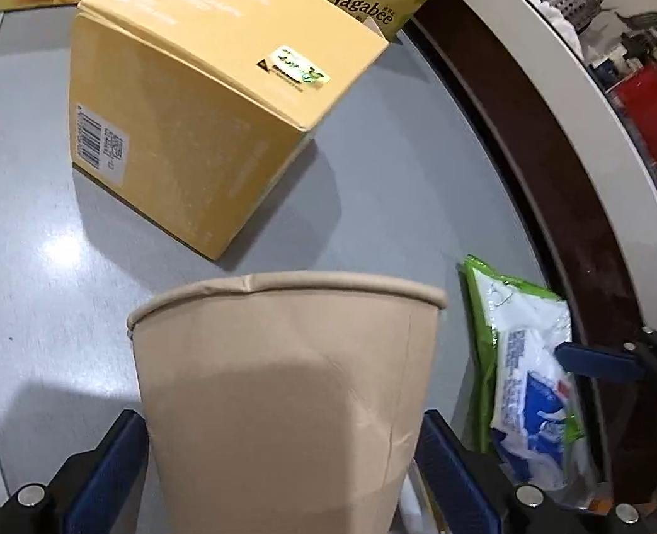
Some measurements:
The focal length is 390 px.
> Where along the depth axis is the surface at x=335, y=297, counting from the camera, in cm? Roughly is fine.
It's 8 centimetres away.
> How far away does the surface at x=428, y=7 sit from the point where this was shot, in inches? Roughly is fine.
Depth: 12 inches.
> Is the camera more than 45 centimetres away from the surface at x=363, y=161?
No
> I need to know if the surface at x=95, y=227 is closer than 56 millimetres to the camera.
No
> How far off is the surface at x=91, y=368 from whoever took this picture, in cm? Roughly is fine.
Close to 10 centimetres.
